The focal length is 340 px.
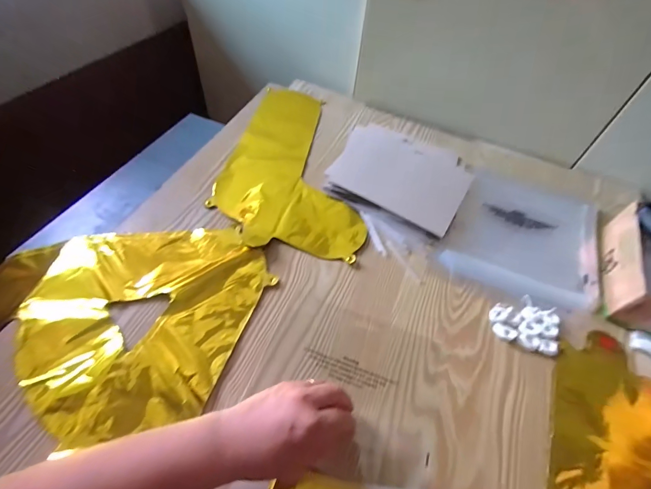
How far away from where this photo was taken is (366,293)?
45.6 centimetres

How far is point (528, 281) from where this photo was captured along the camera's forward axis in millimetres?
482

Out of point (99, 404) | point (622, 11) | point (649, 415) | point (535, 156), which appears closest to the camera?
point (99, 404)

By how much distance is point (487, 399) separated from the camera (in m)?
0.384

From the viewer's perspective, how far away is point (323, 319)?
1.406ft

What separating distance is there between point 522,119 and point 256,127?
53.5 centimetres

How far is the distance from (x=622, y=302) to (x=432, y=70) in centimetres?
53.2

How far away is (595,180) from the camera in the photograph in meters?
0.653

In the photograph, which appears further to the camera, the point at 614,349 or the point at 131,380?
the point at 614,349

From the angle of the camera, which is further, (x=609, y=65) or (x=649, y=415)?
(x=609, y=65)

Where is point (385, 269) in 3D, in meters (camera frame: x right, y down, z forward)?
(0.085, 0.036, 0.480)

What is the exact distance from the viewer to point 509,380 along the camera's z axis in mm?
399

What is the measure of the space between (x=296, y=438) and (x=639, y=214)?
552 mm

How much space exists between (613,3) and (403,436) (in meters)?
0.733

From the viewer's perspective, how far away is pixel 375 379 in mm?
387

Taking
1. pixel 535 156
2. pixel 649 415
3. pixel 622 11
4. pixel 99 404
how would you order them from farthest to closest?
pixel 535 156
pixel 622 11
pixel 649 415
pixel 99 404

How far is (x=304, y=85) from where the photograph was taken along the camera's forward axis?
740 mm

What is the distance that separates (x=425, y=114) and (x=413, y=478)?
662 millimetres

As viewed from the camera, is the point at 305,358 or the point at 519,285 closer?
the point at 305,358

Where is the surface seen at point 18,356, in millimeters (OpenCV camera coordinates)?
(-345, 127, 380)

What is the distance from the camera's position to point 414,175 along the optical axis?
0.566 meters

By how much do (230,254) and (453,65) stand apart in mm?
587

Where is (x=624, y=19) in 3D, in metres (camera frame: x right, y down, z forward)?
(0.487, -0.365, 0.548)
